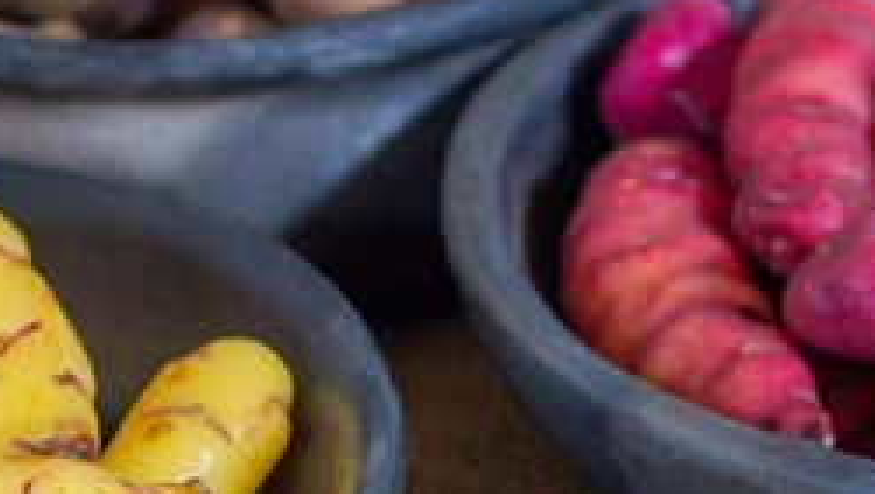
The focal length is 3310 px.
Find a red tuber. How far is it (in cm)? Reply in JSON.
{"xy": [680, 292], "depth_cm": 65.1}
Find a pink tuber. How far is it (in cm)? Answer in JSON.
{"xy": [810, 113], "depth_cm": 67.3}
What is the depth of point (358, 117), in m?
0.711
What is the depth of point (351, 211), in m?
0.725
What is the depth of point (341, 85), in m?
0.704
